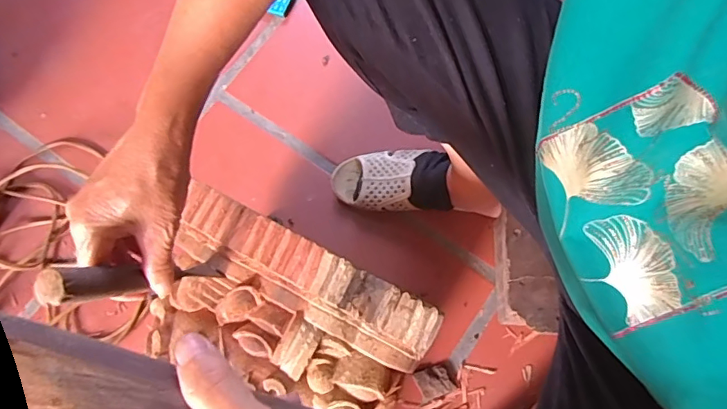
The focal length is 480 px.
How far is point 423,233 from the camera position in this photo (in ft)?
2.239

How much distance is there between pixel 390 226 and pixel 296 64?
0.970 ft

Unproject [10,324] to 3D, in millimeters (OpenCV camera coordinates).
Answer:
(-156, 53, 214)

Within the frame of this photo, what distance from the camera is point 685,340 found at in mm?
265

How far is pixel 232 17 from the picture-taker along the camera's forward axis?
31.0 cm

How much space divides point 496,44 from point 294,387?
1.098 ft

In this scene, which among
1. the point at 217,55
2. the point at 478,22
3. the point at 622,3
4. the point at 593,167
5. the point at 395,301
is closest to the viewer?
the point at 622,3

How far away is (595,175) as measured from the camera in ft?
0.861

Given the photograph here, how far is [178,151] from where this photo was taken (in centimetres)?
32.5

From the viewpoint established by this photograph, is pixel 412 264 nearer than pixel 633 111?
No

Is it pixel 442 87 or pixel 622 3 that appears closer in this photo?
pixel 622 3

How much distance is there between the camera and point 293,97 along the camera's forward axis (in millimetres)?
751

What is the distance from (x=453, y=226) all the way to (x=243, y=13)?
1.465 ft

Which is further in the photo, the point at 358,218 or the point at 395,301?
the point at 358,218

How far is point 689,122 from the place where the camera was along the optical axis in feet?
0.776

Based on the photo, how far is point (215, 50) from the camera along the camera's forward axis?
0.314m

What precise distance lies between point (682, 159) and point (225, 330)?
1.251 ft

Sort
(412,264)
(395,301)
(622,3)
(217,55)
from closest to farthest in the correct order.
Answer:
(622,3) < (217,55) < (395,301) < (412,264)

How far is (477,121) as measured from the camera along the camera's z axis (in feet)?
1.330

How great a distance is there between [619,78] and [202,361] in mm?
236

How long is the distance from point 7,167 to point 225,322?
544mm

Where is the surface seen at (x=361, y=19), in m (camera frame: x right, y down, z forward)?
(-0.001, -0.137, 0.359)

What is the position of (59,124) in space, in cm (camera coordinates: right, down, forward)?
(-47.3, -12.5, 75.5)
